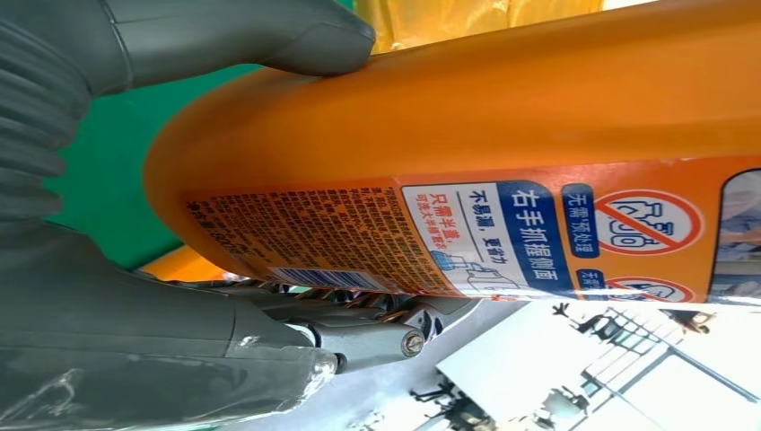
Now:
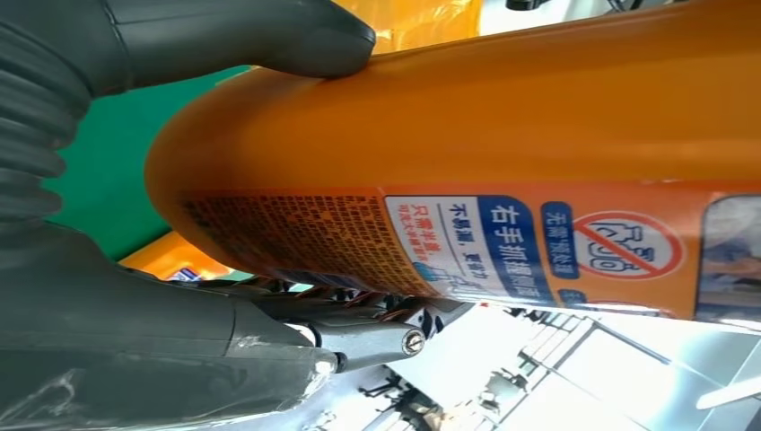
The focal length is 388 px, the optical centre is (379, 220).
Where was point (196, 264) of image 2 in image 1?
hidden
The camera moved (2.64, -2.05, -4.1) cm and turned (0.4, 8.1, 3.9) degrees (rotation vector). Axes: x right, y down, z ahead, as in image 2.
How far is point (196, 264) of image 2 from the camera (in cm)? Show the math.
Match in image 1: hidden, so can't triangulate
Depth by eye ~ 44.3 cm
